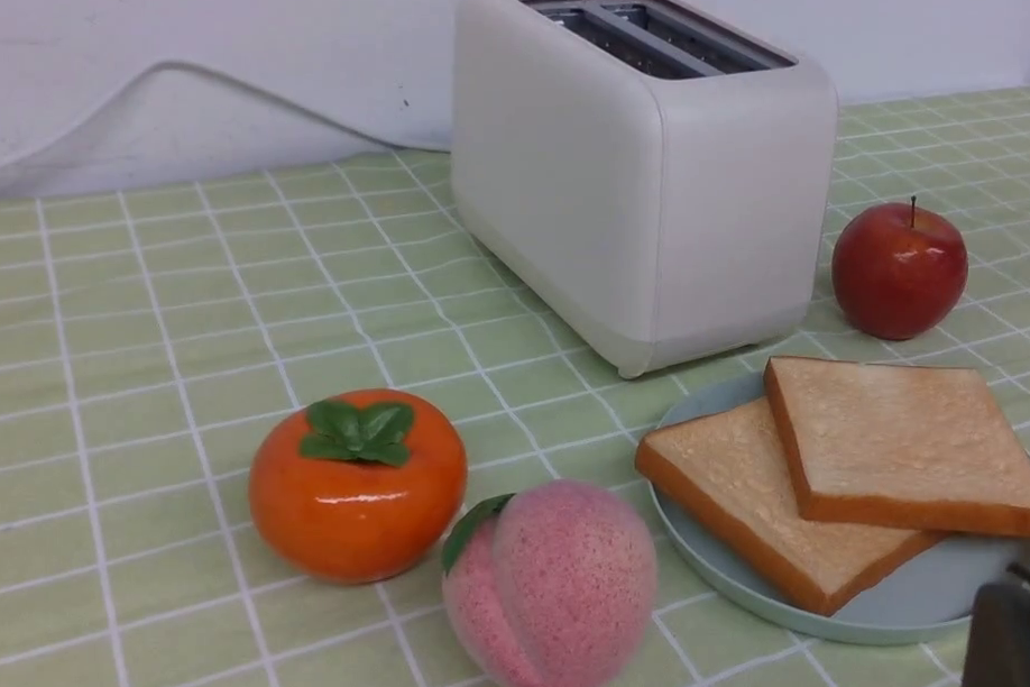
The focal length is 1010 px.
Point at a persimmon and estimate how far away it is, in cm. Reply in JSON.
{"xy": [358, 465], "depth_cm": 39.4}
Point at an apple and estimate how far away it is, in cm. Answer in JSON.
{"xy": [901, 259], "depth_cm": 58.5}
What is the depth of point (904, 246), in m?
0.587
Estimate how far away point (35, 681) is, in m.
0.364
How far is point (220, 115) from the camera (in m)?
0.726
